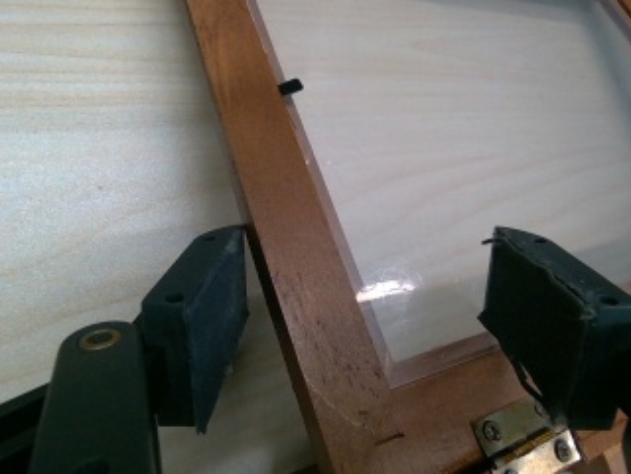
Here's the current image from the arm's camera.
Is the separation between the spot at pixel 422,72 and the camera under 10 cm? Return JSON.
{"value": false}
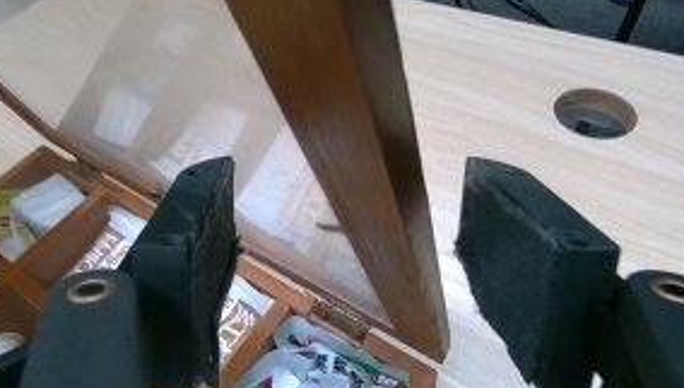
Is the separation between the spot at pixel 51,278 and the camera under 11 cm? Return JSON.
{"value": false}
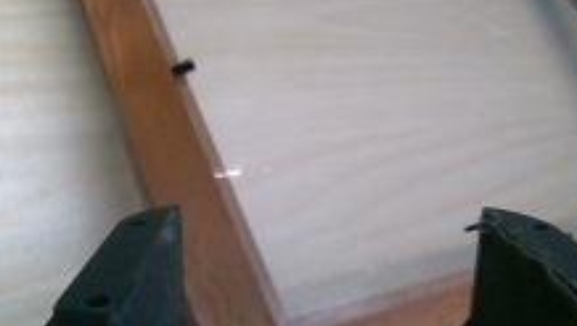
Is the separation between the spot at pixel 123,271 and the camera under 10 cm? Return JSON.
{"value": true}
